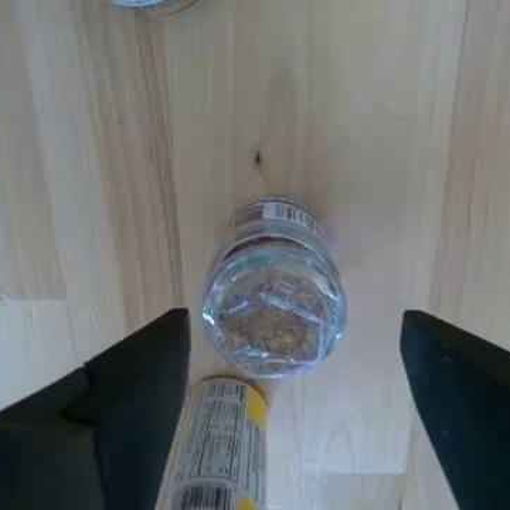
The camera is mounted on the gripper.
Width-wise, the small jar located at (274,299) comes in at 3.7 cm.
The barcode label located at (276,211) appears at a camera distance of 15.4 cm.
